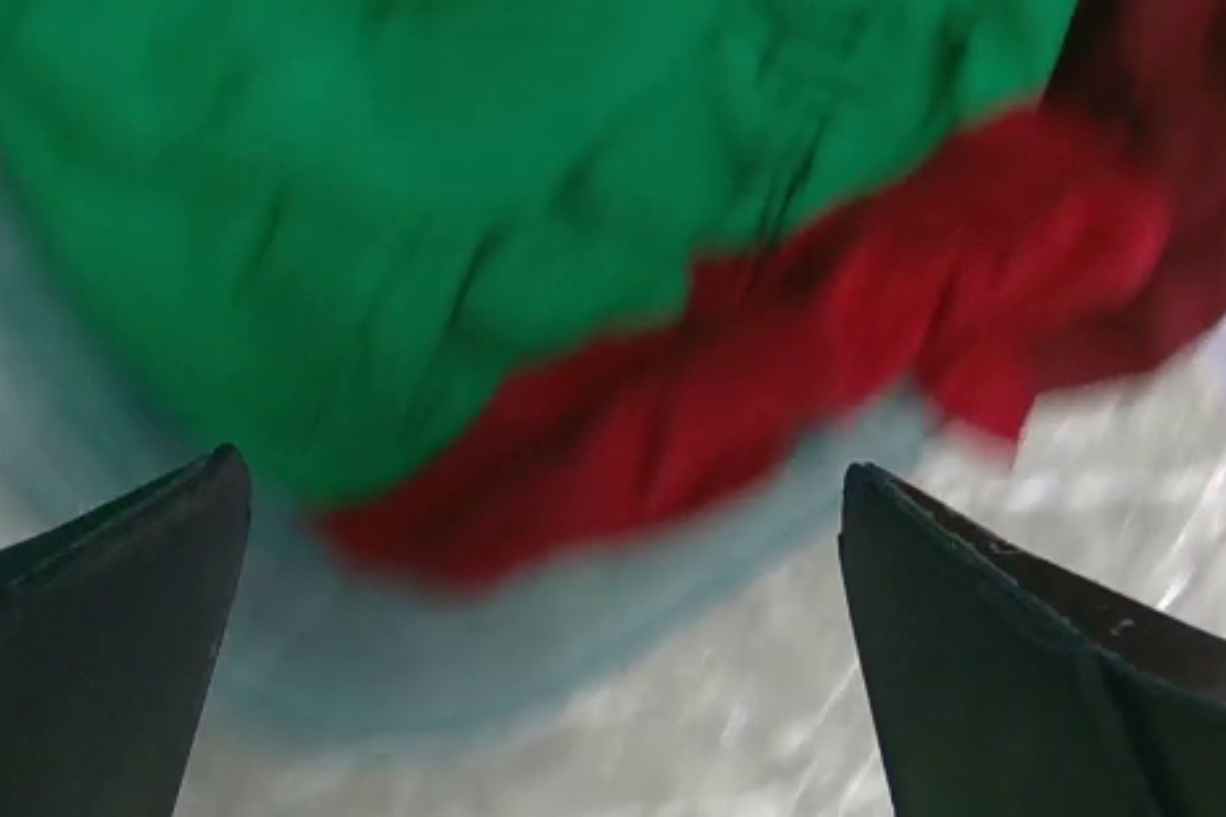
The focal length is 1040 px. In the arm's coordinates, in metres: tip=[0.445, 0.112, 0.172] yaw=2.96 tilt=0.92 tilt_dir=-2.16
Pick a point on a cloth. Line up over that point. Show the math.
Cloth: at (407, 38)
Going straight down, the gripper lands at: (335, 401)
Gap right in the image ≈ 0.007 m
Gap up in the image ≈ 0.082 m
Image right, in the arm's axes = (cos(yaw), sin(yaw)) = (cos(2.96), sin(2.96)) = (-0.984, 0.181)
Image up, in the arm's axes = (-sin(yaw), cos(yaw)) = (-0.181, -0.984)
Move = gap right × image right + gap up × image up = 0.007 × (-0.984, 0.181) + 0.082 × (-0.181, -0.984) = (-0.022, -0.079) m
Target = tip + move = (0.445, 0.112) + (-0.022, -0.079) = (0.423, 0.033) m
Distance to move = √((-0.022)² + (-0.079)²) = 0.082 m
Already lined up (within 0.02 m)? 0.082 ≥ 0.02, so no
